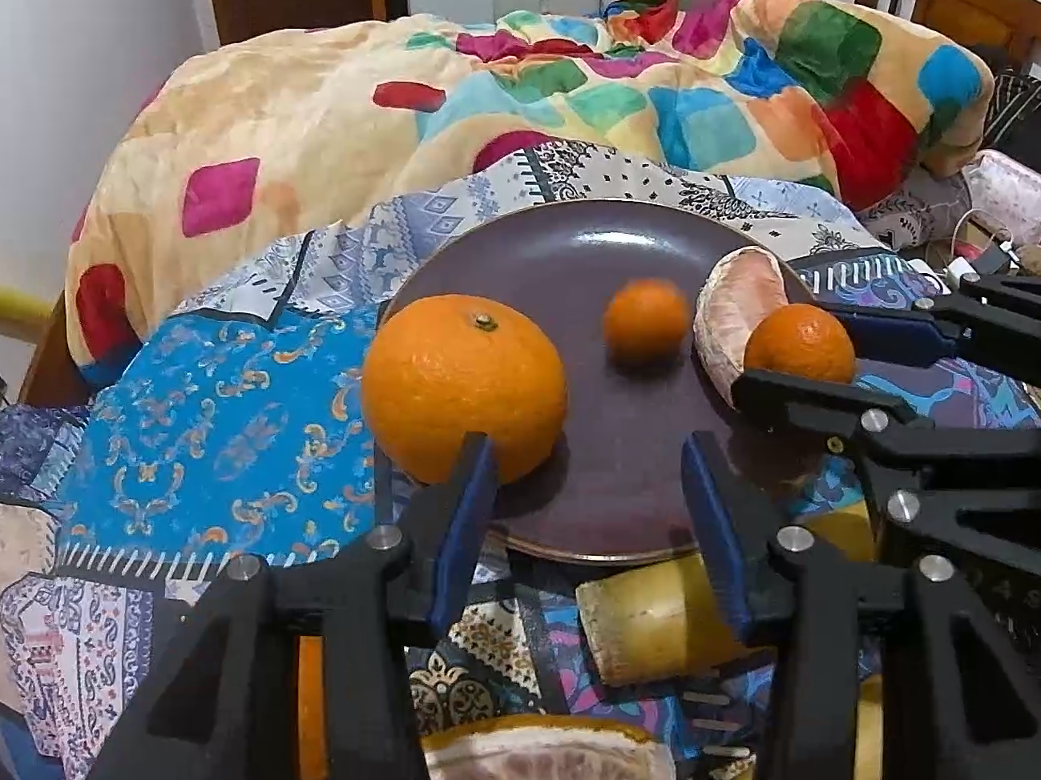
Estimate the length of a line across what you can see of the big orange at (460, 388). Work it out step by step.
Real size ≈ 6.2 cm
Opposite edges: (360, 390), (566, 387)
Size in the image = √((566 - 360)² + (390 - 387)²) = 206 px
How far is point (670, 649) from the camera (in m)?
0.104
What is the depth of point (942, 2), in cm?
90.5
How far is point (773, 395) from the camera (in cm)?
13.1
